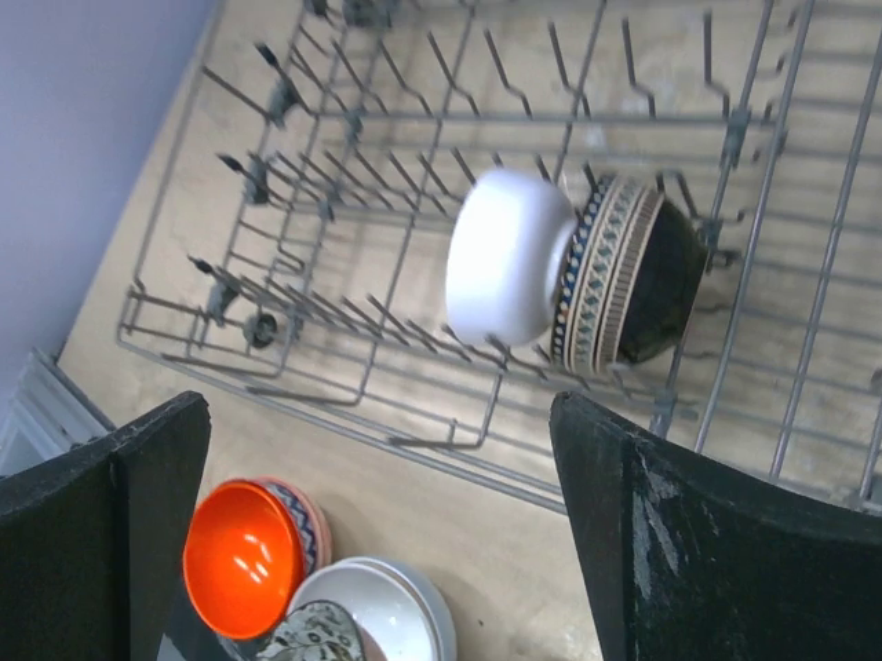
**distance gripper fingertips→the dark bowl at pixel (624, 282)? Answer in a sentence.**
I'd put it at 183mm.

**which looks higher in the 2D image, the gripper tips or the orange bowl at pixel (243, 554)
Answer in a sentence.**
In the 2D image, the gripper tips appear higher than the orange bowl at pixel (243, 554).

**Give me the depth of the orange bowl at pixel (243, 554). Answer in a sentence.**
That's 482mm.

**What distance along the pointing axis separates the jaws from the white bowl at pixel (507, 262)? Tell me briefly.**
149mm or so.

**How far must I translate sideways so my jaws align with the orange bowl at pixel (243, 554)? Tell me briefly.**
114mm left or so.

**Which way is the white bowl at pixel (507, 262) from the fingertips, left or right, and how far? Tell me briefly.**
Approximately 66mm right.

